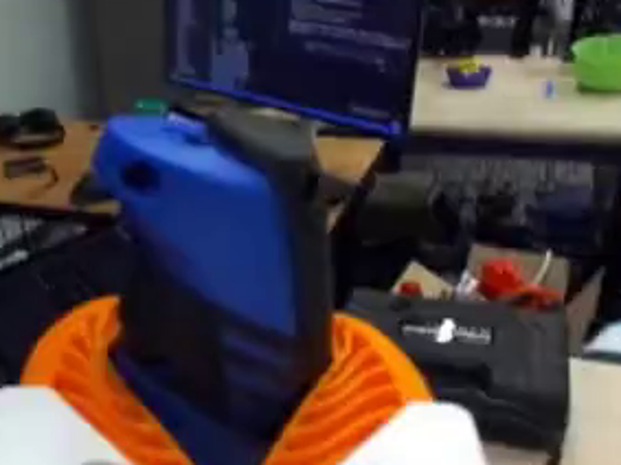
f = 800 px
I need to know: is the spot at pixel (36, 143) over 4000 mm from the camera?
No

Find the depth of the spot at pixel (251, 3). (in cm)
About 169.9 cm

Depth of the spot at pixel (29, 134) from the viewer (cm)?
About 219.9 cm

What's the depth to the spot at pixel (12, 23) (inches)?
About 134.1 in

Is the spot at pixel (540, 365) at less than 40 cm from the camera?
No

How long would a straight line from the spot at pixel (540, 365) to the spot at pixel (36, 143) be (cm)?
About 171.6 cm

